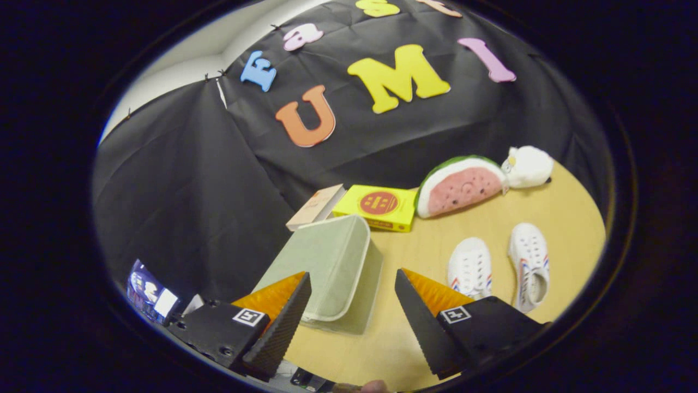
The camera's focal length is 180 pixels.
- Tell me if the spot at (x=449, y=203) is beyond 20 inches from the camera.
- nope
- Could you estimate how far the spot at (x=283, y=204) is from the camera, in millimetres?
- Maybe 1014 millimetres.
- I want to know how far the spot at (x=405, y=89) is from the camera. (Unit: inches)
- It's 20.4 inches away.
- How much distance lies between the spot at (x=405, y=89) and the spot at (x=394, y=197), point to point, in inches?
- Approximately 19.1 inches.
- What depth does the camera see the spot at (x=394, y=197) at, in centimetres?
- Close to 54.1 centimetres.
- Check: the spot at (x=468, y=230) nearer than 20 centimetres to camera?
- nope
